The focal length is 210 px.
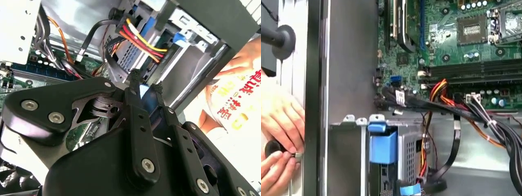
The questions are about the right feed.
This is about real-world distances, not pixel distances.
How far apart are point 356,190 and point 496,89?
0.804 feet

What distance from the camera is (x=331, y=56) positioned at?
10.46 inches

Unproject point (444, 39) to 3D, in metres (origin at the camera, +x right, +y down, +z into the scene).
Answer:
(0.082, -0.091, 0.336)

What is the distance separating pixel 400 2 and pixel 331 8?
92 mm

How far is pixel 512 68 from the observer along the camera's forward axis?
286mm

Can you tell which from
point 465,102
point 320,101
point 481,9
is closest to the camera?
point 320,101

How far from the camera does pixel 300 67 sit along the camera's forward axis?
486mm

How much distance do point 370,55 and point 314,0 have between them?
0.137 m

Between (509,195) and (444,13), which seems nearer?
(509,195)

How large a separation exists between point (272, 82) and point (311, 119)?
336 mm

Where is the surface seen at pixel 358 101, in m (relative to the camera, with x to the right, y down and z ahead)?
(-0.051, 0.005, 0.322)

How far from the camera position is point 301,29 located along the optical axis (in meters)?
0.494

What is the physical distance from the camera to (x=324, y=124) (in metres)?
0.227

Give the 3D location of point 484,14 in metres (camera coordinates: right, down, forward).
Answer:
(0.134, -0.120, 0.313)

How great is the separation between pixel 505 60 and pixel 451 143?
5.61 inches

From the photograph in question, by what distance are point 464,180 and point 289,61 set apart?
451mm

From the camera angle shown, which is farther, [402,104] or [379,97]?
[379,97]

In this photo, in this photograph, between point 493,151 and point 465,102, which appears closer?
point 465,102

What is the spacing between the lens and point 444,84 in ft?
0.875

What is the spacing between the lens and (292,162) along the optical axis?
43.1 cm

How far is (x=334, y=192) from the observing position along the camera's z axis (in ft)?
0.838

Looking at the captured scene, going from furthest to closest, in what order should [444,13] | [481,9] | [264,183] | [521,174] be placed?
[264,183]
[444,13]
[481,9]
[521,174]

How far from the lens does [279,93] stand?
469 millimetres
